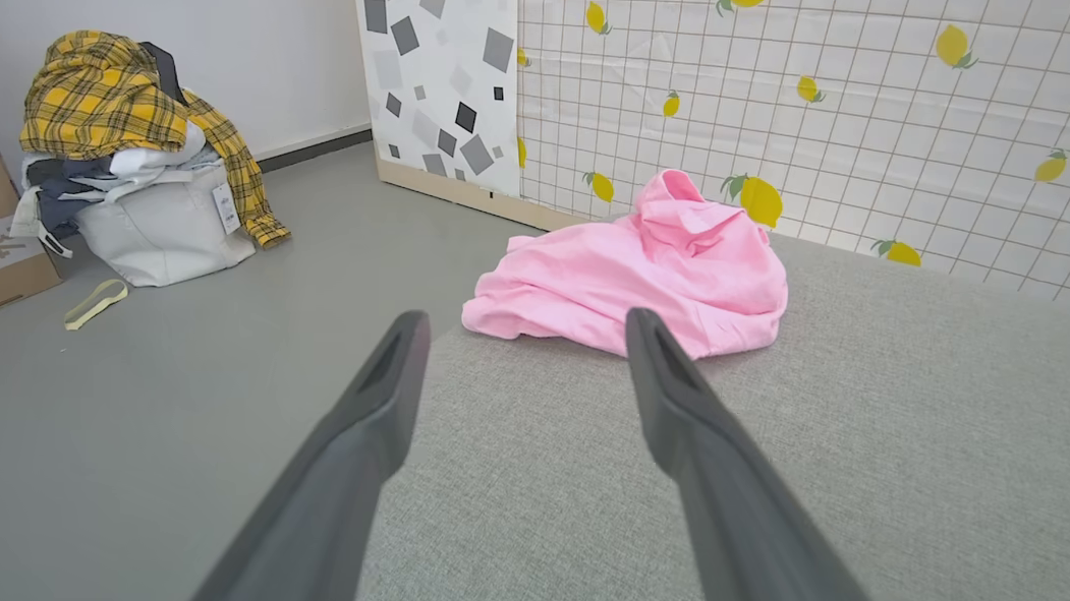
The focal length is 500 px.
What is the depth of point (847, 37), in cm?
76.1
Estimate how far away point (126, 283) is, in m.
1.139
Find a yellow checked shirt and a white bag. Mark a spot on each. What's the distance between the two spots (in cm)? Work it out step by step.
Yellow checked shirt: pixel (103, 96), depth ≈ 90.9 cm
White bag: pixel (163, 236), depth ≈ 105.6 cm
Offset in the image plane ≈ 25.0 cm
Depth offset = 105.6 − 90.9 = 14.7 cm
Total distance = √(offset in the image plane² + depth offset²) = √(25.0² + 14.7²) = 29.0 cm
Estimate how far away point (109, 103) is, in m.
0.898
